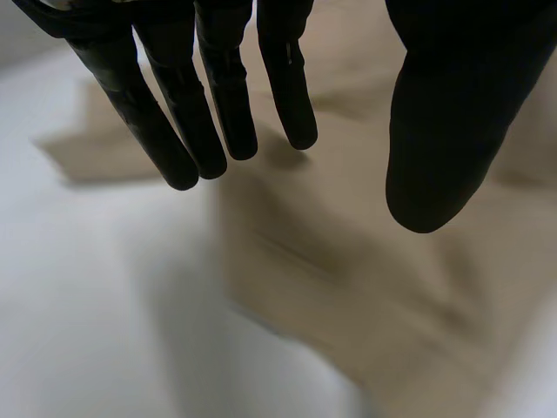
Prompt: I want to know how far the spot at pixel [297, 376] is from the camera.
Response: 7.0 in

Prompt: what depth is the spot at pixel [69, 263] at
Response: 9.6 in

Prompt: Between the spot at pixel [156, 373] and the spot at pixel [160, 316], how far is it?
Response: 1.3 in

Prompt: So how far away from us is the spot at pixel [230, 386] in this picture?
Response: 7.1 in

Prompt: What is the distance between the camera and the spot at pixel [160, 316]?
Response: 8.2 in

Prompt: Judge whether the spot at pixel [156, 373] lies more than 17 in away from the camera.
Response: nope

Prompt: Which is farther from the spot the photo was taken from, the spot at pixel [278, 401] or the spot at pixel [86, 314]?
Response: the spot at pixel [86, 314]

